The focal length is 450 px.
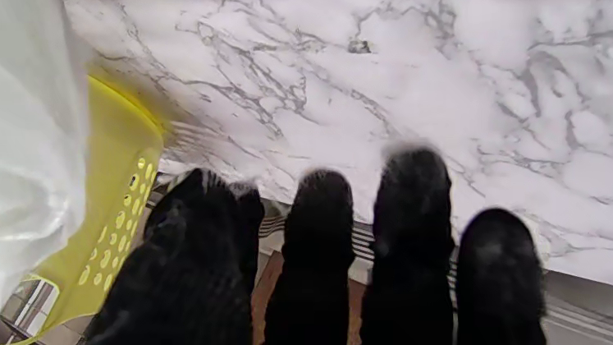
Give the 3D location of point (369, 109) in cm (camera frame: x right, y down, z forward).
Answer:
(3.5, -3.4, 26.0)

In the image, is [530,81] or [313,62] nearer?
[530,81]

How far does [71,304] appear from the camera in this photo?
0.33m

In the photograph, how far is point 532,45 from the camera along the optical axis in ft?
0.57

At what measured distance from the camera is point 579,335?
0.41m

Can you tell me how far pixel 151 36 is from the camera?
0.886ft

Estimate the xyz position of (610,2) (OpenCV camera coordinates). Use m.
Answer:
(0.093, -0.052, 0.148)

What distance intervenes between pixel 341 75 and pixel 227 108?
0.12m

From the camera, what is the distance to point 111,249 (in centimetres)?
36.6

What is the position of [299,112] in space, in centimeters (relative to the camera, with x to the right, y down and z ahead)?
(-0.5, -3.8, 29.2)

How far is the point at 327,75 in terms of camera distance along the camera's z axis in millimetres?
243

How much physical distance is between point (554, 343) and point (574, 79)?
0.33 m

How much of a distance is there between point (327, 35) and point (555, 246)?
248mm

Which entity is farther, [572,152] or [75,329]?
[75,329]

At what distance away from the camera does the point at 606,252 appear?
0.32 meters

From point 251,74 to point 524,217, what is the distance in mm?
208

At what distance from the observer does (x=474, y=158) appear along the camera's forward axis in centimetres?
26.7

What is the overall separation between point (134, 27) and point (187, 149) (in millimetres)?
202

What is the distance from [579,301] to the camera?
0.42m

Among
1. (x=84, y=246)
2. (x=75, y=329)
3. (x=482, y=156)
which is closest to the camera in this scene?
(x=482, y=156)

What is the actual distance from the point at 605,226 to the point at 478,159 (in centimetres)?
9.6

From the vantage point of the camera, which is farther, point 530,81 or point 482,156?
point 482,156

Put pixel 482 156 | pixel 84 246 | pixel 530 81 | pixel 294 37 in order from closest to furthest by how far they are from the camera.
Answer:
pixel 530 81 < pixel 294 37 < pixel 482 156 < pixel 84 246
